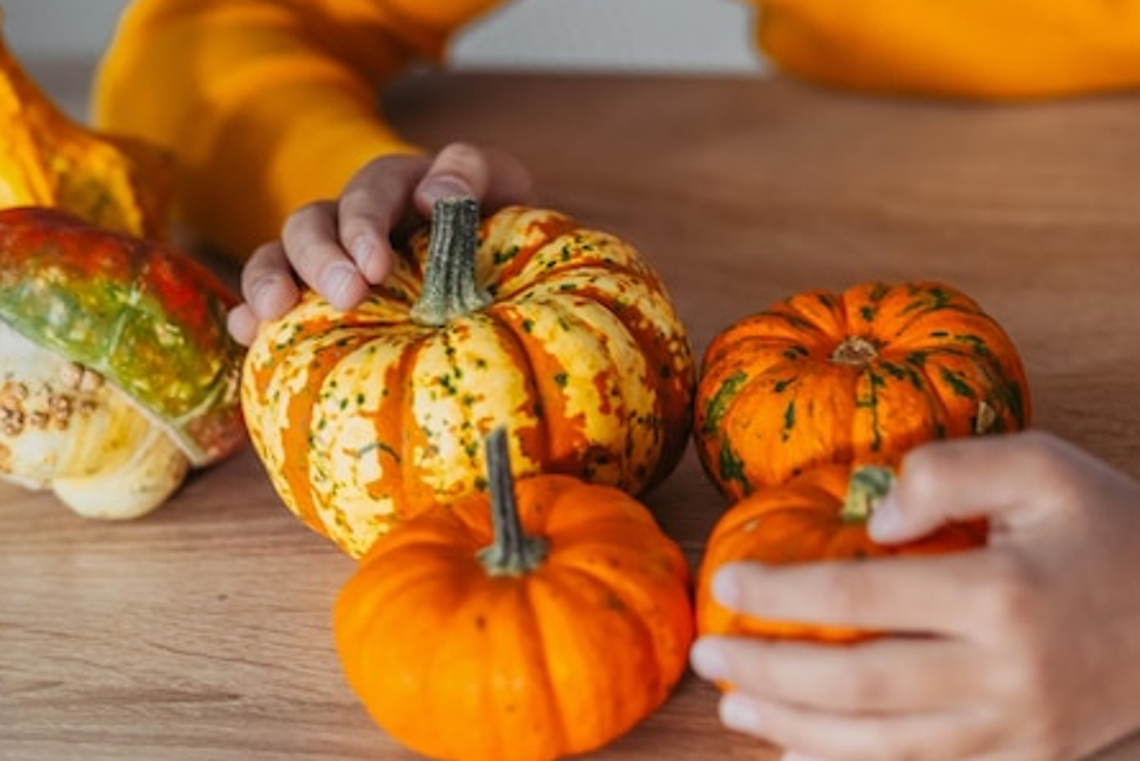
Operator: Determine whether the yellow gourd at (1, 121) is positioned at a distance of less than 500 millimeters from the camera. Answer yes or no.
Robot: No.
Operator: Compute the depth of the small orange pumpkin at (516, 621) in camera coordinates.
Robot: Roughly 686 millimeters.
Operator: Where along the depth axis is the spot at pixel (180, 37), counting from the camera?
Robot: Roughly 1058 millimeters.
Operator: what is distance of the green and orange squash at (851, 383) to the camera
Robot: Roughly 741 millimeters.
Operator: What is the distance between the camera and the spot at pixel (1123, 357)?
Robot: Roughly 860 millimeters.
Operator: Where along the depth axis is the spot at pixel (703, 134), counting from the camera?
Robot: Roughly 1078 millimeters.
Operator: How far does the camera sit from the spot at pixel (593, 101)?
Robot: Roughly 1127 millimeters.
